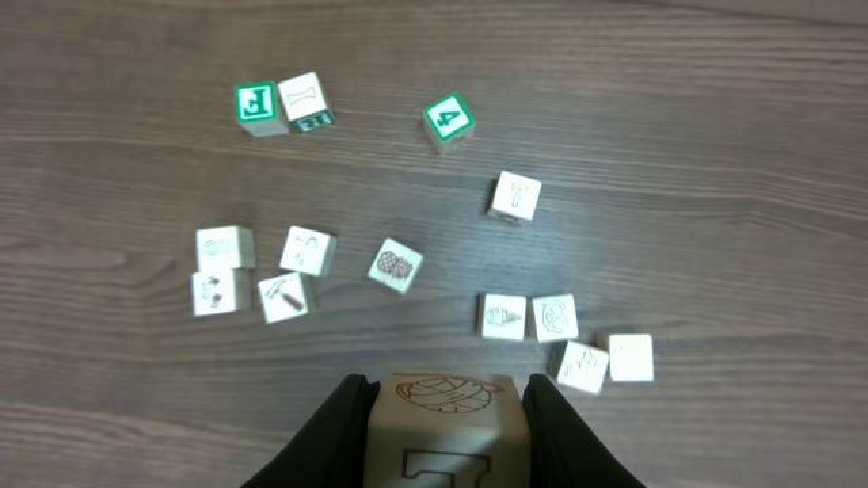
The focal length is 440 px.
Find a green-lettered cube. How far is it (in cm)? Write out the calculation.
Pixel: (450, 122)
Edge pixels: (429, 134), (468, 110)
Apparent size = √((468 - 429)² + (134 - 110)²) = 46 px
Actual size ≈ 3.4 cm
Distance from the camera = focal length × actual size / apparent size = 440 × 3.4 / 46 = 32.5 cm
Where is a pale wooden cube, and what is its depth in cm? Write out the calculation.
Pixel: (448, 422)
Edge pixels: (368, 431), (528, 431)
Apparent size = 528 - 368 = 160 px
Actual size ≈ 2.8 cm
Distance from the camera = focal length × actual size / apparent size = 440 × 2.8 / 160 = 7.7 cm
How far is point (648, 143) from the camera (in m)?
0.35
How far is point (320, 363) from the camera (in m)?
0.34
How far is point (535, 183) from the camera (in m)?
0.32
